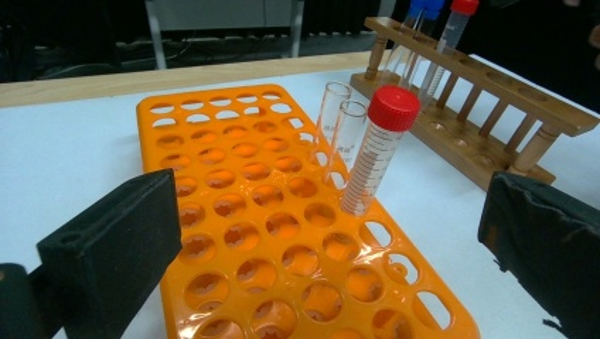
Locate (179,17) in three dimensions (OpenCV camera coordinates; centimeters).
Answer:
(-59.2, -74.8, 149.3)

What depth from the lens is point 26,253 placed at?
0.607 feet

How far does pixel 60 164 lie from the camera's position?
243 mm

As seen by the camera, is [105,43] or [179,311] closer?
[179,311]

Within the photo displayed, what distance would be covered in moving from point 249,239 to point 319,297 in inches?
1.80

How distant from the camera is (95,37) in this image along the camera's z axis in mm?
1385

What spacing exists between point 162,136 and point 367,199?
0.14m

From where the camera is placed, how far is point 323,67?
0.50m

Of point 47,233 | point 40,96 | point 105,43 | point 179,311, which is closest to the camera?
point 179,311

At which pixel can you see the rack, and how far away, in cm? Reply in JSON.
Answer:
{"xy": [248, 184], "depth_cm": 18.4}

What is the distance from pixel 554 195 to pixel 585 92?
0.96 m

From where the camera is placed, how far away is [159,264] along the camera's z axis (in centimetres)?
7.6

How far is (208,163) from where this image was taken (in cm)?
19.6

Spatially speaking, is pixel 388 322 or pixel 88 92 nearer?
pixel 388 322

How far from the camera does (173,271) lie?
137mm

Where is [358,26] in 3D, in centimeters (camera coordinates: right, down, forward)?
(48.6, -119.5, 253.4)

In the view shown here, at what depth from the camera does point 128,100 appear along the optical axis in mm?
322

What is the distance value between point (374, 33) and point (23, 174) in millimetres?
2817
